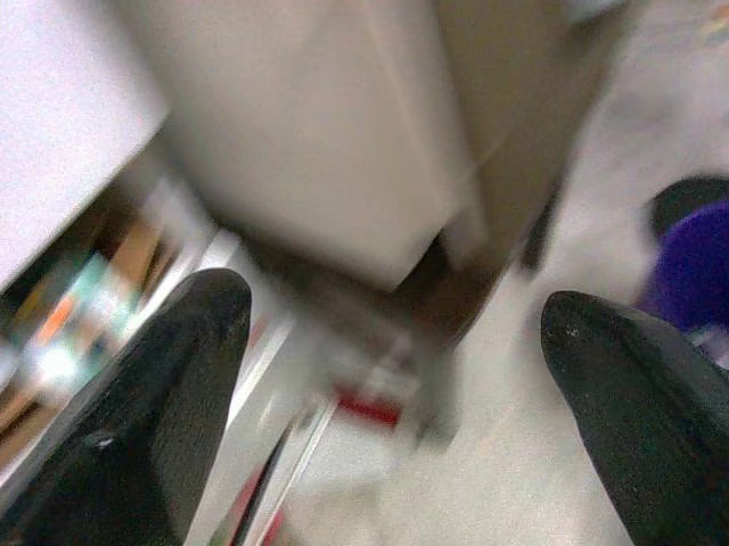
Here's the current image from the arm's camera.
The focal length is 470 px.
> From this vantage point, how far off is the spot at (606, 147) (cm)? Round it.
93
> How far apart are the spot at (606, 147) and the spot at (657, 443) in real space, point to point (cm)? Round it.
100
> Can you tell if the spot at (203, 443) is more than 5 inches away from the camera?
No
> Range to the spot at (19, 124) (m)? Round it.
0.20
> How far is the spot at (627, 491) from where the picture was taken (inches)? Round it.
3
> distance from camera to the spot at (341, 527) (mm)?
710
